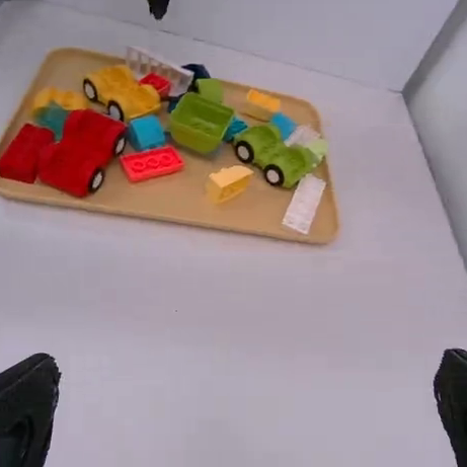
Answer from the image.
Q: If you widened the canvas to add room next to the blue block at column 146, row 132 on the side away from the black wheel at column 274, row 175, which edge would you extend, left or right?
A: left
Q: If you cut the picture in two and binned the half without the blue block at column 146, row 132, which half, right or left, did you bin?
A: right
